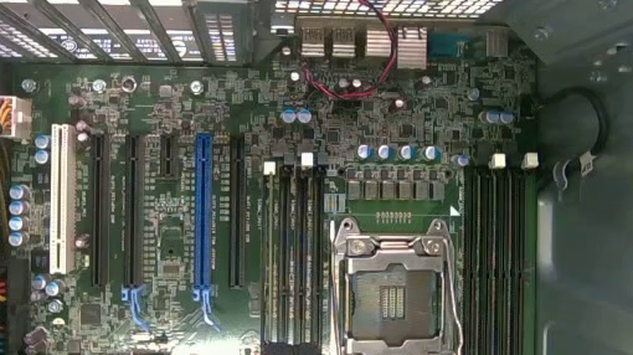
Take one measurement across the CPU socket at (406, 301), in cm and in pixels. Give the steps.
Actual size ≈ 7.6 cm
Edges: (333, 301), (454, 301)
Apparent size = 454 − 333 = 121 px
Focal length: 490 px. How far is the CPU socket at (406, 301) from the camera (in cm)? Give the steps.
Depth = focal length × actual size ÷ apparent size = 490 × 7.6 ÷ 121 = 30.8 cm
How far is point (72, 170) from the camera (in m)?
0.290
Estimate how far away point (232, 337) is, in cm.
29.8
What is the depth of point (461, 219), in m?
0.305
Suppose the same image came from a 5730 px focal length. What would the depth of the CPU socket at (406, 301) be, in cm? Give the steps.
Depth = focal length × actual size ÷ apparent size = 5730 × 7.6 ÷ 121 = 359.9 cm
